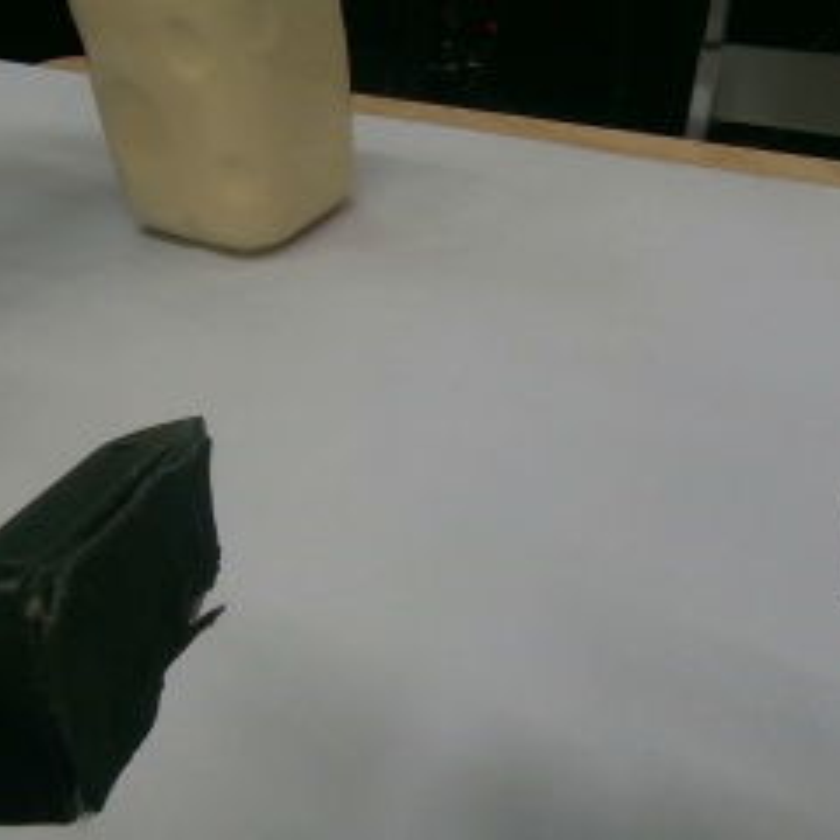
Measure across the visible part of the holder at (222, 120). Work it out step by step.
Real size ≈ 10.0 cm
Edge pixels: (103, 127), (351, 127)
Apparent size = 351 - 103 = 248 px
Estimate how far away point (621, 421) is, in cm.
23.0
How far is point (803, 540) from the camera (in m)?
0.193
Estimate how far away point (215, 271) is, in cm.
30.9
